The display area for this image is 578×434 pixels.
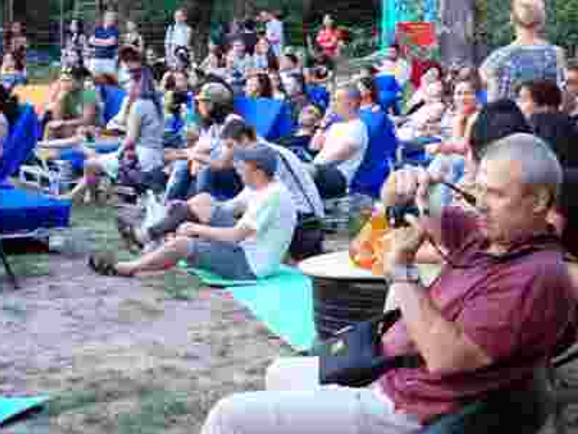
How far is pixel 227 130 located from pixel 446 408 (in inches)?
239

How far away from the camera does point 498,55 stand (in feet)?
23.7

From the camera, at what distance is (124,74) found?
1702 centimetres

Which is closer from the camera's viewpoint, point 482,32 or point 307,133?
point 307,133

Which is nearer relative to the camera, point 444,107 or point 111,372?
point 111,372

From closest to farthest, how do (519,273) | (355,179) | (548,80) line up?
(519,273)
(548,80)
(355,179)

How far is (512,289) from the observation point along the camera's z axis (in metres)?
3.56

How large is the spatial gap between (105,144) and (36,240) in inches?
130

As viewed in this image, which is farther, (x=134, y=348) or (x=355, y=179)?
(x=355, y=179)

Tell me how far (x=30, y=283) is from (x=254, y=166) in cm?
160

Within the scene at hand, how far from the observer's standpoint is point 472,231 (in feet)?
14.8

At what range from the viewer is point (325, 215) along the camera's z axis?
10.8 meters

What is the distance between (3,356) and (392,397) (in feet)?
12.4

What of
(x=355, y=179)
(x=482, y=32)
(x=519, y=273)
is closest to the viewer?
(x=519, y=273)

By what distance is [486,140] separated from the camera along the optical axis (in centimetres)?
535

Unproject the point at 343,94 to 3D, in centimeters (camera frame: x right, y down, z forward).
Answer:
(43, -96, 1103)

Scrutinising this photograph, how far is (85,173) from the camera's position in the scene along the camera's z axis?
41.4ft

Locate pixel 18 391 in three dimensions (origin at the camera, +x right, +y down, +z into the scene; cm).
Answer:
(-123, 79, 645)

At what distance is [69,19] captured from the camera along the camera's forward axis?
37.3 m

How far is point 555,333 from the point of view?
3.61 m

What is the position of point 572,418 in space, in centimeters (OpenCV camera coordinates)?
(114, 81, 569)

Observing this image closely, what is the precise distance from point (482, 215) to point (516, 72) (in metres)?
3.55

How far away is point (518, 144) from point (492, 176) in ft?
0.35
